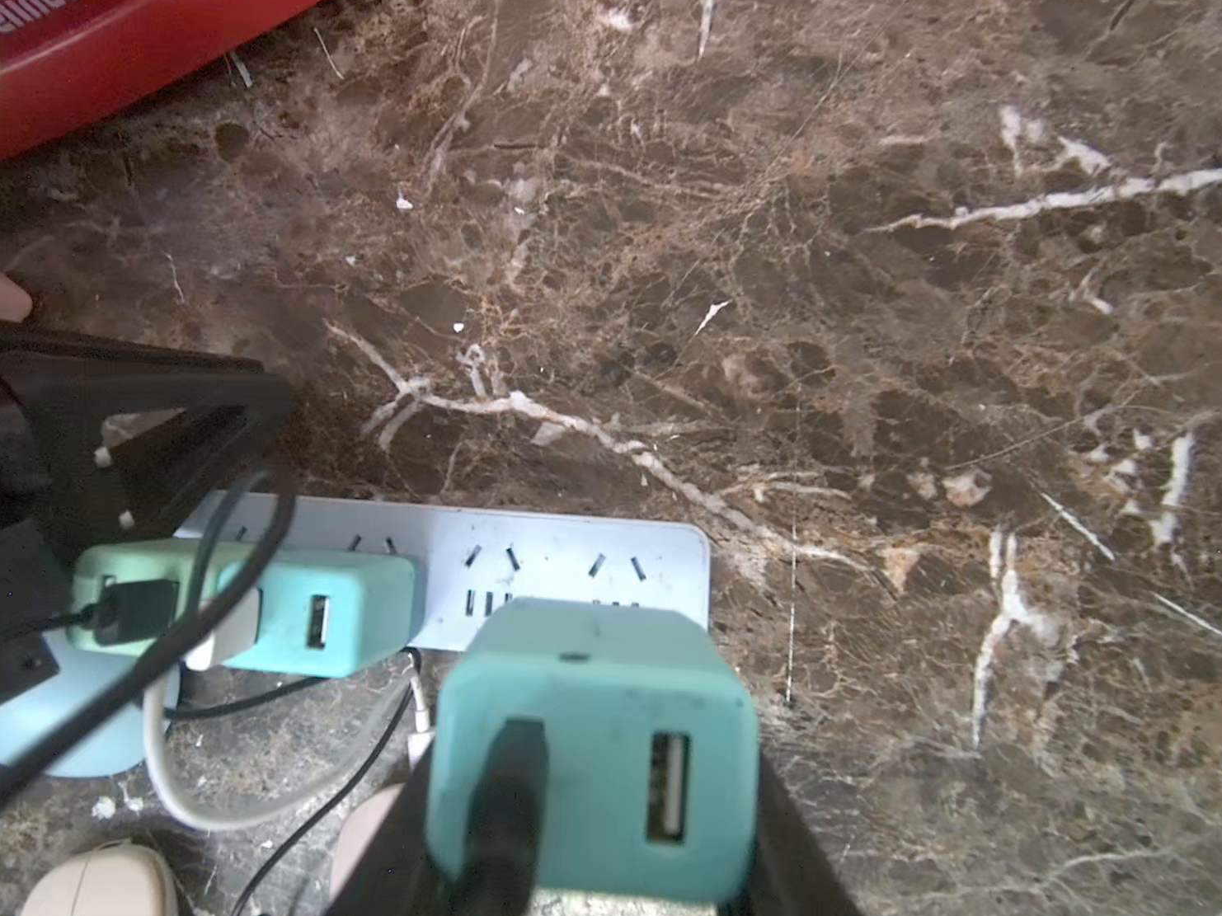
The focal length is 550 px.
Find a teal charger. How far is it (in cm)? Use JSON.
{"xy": [639, 702], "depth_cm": 6.8}
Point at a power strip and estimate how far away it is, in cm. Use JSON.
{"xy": [491, 557], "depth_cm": 18.9}
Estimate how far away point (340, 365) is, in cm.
22.9
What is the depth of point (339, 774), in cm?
20.9
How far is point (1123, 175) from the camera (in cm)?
21.3
